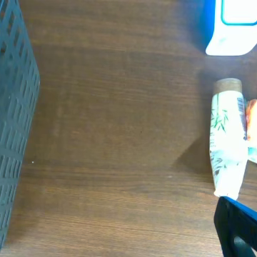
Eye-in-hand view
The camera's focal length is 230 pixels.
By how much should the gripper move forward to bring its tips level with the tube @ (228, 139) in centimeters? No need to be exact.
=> 27 centimeters
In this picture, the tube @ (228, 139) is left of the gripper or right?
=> right
